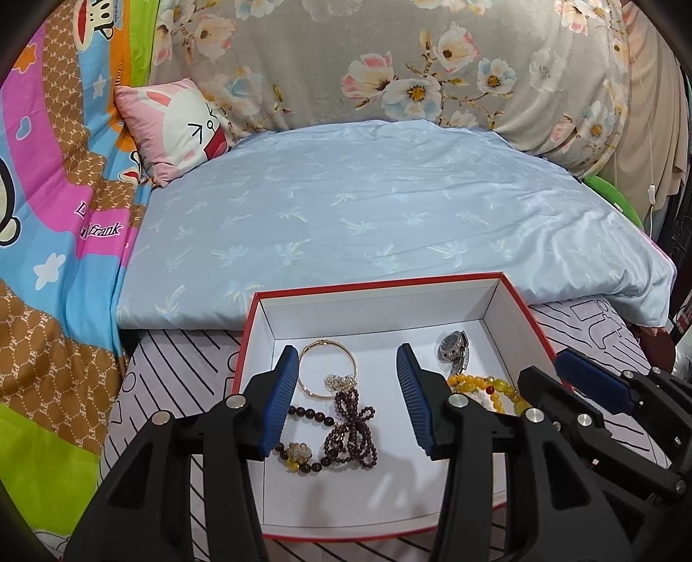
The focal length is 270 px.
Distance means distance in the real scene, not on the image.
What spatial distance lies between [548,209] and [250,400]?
585 millimetres

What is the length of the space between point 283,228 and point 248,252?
0.206 feet

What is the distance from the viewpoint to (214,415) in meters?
0.07

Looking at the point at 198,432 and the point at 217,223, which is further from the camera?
the point at 217,223

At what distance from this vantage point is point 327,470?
160 millimetres

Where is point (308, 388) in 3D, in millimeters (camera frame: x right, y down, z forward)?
(-33, 93, 215)

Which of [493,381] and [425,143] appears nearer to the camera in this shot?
[493,381]

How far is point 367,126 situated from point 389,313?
792 millimetres

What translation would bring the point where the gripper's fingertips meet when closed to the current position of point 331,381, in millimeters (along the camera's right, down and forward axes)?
(-12, 52, 86)

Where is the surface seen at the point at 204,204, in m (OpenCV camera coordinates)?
(-0.261, -0.141, 0.429)

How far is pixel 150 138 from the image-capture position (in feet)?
1.60

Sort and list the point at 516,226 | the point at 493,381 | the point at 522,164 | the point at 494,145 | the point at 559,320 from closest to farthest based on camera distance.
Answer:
the point at 493,381 < the point at 559,320 < the point at 516,226 < the point at 522,164 < the point at 494,145

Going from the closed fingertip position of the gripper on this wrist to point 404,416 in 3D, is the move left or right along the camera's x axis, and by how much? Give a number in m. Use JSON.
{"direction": "right", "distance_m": 0.047}

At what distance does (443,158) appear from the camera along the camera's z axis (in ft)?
1.98

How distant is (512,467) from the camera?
0.05 metres

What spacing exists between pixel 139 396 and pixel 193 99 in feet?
2.75

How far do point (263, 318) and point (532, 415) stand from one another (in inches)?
8.40

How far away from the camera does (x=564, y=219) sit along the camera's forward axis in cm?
38.5

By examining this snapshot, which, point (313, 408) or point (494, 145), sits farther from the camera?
point (494, 145)

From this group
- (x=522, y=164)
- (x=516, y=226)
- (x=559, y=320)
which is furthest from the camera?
(x=522, y=164)

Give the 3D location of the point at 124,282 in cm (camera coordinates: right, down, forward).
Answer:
(-30.3, 0.2, 27.1)

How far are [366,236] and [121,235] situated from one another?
38.1 centimetres

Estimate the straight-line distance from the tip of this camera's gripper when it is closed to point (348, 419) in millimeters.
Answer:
90

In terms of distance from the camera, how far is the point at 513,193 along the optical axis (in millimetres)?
457

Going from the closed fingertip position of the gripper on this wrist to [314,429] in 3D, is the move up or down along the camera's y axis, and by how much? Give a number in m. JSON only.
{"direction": "down", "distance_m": 0.083}

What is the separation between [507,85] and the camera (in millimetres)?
655

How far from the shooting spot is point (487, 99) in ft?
2.37
